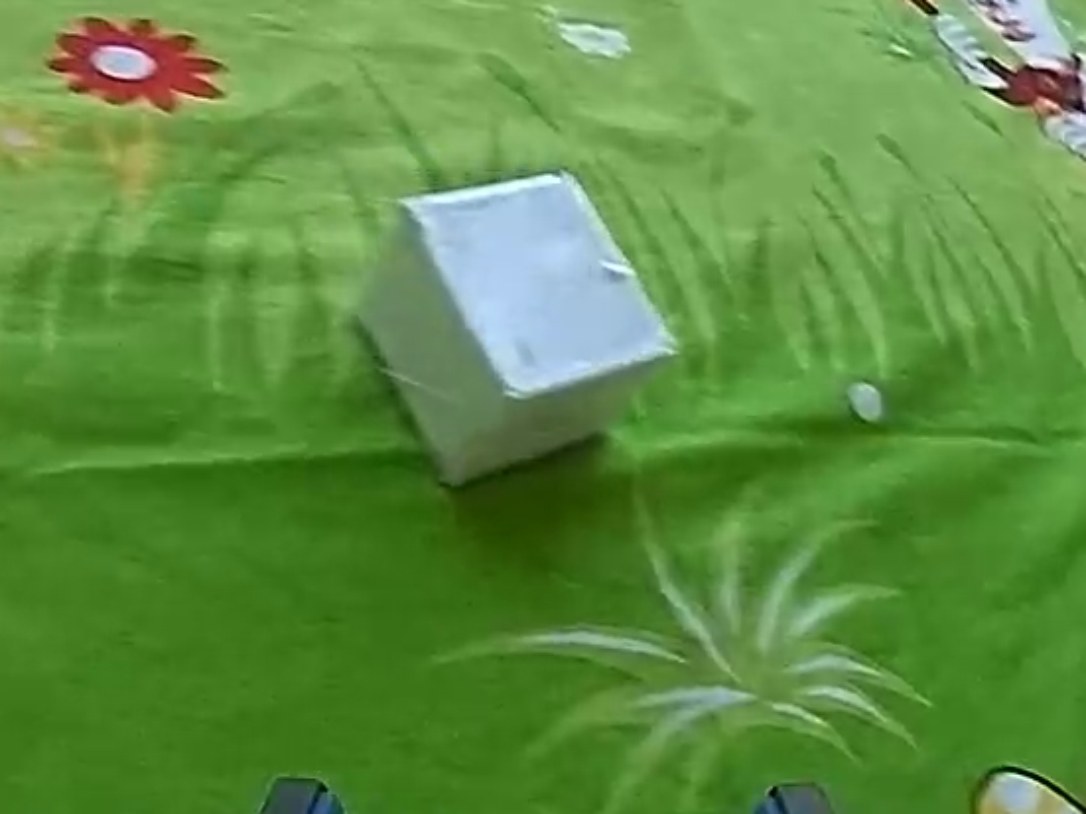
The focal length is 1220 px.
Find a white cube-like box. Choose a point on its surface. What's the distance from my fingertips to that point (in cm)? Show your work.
Where the fingertips would meet: at (536, 811), depth ~ 13.1 cm
White cube-like box: at (517, 326), depth ~ 21.4 cm
Forward = object depth - fingertip depth = 21.4 - 13.1 = 8.3 cm
Right of the fingertips ~ -0.3 cm
Down from the fingertips ~ -6.5 cm
Straight-line distance = sqrt(forward**2 + right**2 + down**2) = sqrt(8.3**2 + (-0.3)**2 + (-6.5)**2) = 10.5 cm
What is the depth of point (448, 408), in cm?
22.4
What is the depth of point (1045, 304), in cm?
33.9
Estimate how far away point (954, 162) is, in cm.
35.6
